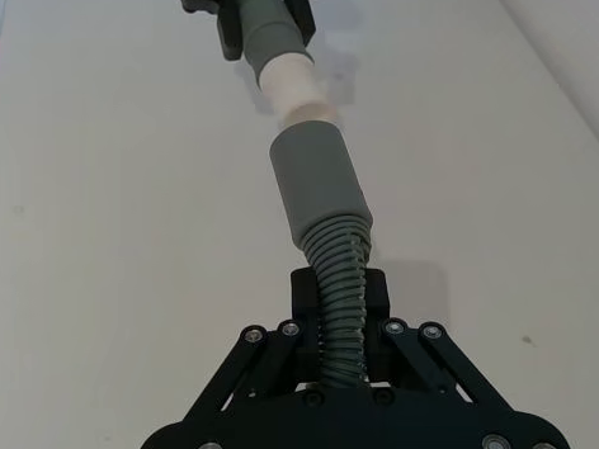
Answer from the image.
Say the depth of pixel column 90, row 315. [inches]
12.1 inches
Say the depth of pixel column 361, row 122. [inches]
16.0 inches
Say the depth of pixel column 170, row 53. [inches]
17.3 inches
Say the depth of pixel column 190, row 234. [inches]
13.4 inches
